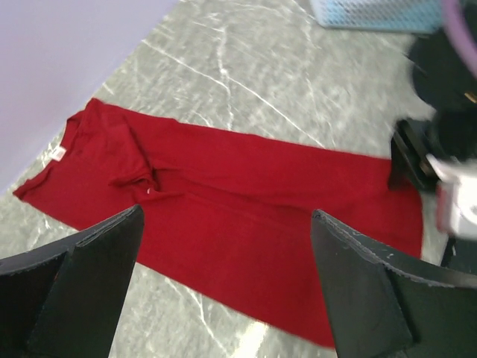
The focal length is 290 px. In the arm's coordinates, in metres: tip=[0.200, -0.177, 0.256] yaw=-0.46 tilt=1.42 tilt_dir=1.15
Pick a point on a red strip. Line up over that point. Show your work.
Red strip: at (246, 186)
Where the gripper would land: (283, 295)
Offset right in the picture: about -0.045 m
Offset up in the picture: about 0.154 m
Picture right, in the arm's axes = (cos(yaw), sin(yaw)) = (cos(-0.46), sin(-0.46)) = (0.896, -0.444)
Picture up, in the arm's axes = (-sin(yaw), cos(yaw)) = (0.444, 0.896)
Move = offset right * picture right + offset up * picture up = -0.045 * (0.896, -0.444) + 0.154 * (0.444, 0.896) = (0.028, 0.158) m
New position = tip + move = (0.200, -0.177) + (0.028, 0.158) = (0.228, -0.019) m
Distance to move = sqrt(0.028^2 + 0.158^2) = 0.160 m
Lined up before moving (within 0.02 m)? 0.160 >= 0.02, so no
